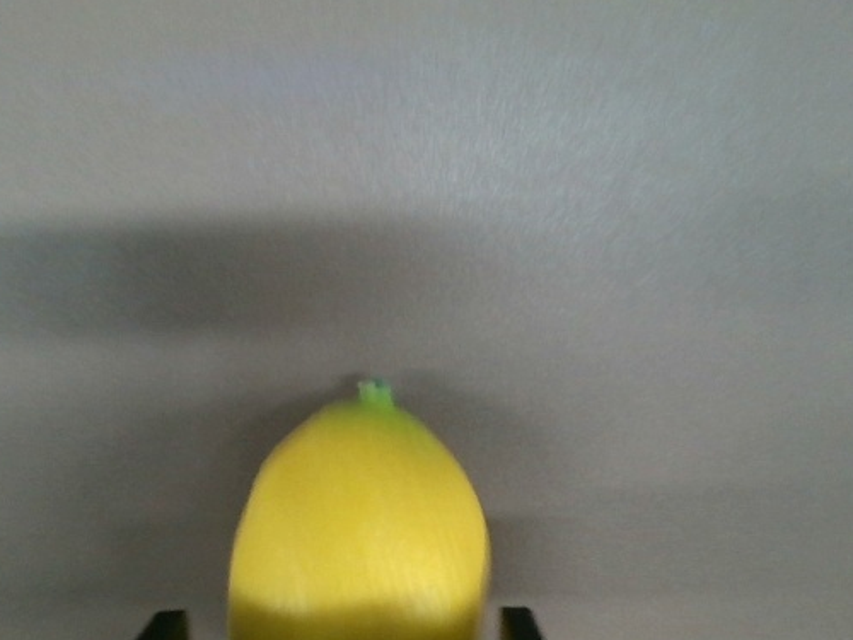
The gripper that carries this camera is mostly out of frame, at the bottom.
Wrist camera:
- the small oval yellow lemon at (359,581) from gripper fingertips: 30 mm
